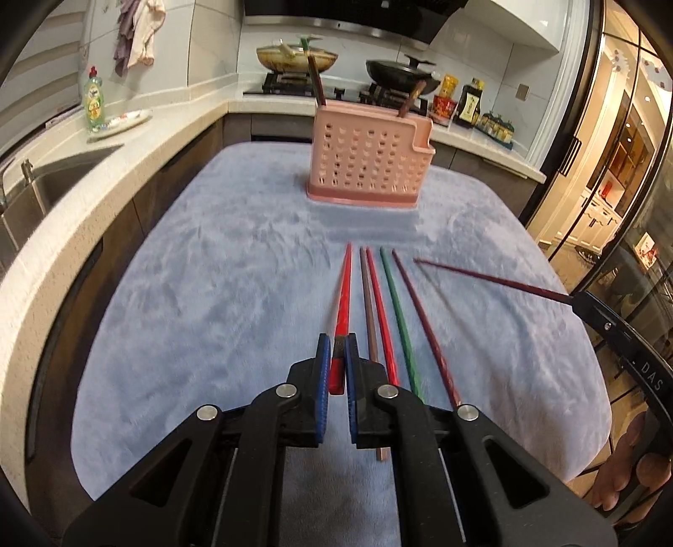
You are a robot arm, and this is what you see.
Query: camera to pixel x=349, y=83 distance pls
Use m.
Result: 1.046 meters or so.
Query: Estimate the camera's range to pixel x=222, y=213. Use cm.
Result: Close to 33.1 centimeters.
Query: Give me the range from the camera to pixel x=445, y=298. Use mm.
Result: The depth is 286 millimeters.
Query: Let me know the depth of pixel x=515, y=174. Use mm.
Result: Close to 861 millimeters.
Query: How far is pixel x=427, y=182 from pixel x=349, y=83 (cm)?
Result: I get 94.1 centimeters.
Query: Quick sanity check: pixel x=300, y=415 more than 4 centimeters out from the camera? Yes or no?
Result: yes
